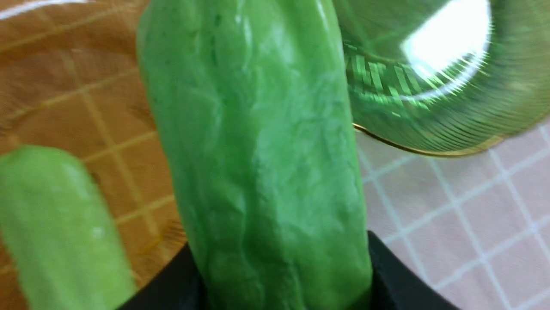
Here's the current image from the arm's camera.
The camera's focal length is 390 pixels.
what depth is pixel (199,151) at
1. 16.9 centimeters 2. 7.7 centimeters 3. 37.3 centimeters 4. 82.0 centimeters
2. 7.7 centimeters

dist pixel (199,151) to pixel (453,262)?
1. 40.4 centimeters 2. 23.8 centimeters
2. 23.8 centimeters

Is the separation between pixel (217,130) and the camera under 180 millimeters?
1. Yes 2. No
1. Yes

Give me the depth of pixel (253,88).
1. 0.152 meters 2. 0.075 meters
2. 0.075 meters

